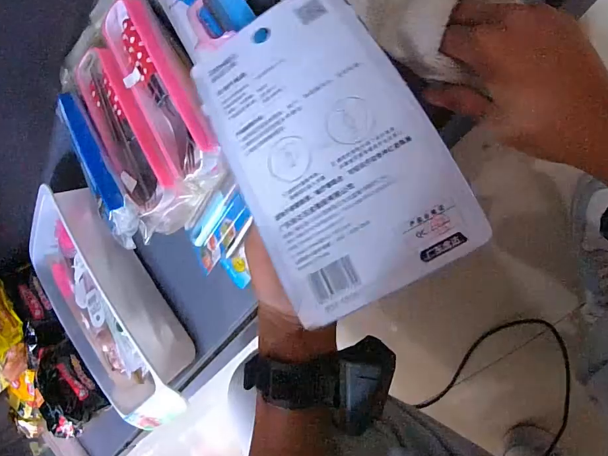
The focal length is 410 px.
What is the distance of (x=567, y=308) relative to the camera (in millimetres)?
394

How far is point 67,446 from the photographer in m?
1.05

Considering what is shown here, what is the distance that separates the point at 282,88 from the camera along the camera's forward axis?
0.20 metres

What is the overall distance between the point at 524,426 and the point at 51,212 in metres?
0.73

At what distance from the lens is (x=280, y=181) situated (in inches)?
7.66

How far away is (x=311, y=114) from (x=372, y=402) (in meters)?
0.20

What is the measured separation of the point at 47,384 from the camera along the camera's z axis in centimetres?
51.0

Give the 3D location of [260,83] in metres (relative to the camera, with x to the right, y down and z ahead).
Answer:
(-0.023, -0.077, 0.204)

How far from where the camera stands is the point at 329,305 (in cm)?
18.1

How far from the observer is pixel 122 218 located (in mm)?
351

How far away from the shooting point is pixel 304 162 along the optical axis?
0.19 meters

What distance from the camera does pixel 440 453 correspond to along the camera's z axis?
14.09 inches

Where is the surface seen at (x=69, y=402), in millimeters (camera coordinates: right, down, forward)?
(-368, 265, 517)

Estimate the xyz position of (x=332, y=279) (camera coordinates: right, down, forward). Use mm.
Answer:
(13, 23, 180)
